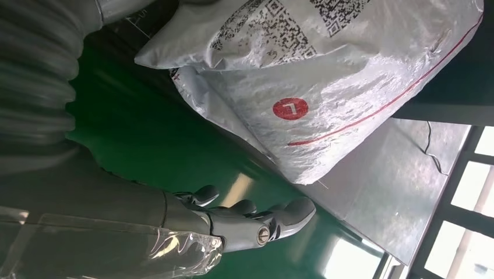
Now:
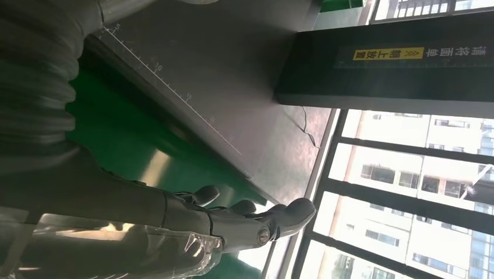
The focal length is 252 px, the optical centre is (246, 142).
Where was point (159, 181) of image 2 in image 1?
hidden
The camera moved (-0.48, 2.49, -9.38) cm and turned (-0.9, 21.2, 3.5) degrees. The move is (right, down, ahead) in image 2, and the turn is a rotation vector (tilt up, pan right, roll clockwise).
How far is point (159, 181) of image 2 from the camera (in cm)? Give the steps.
In image 1: hidden, so can't triangulate
Depth ≈ 35.7 cm
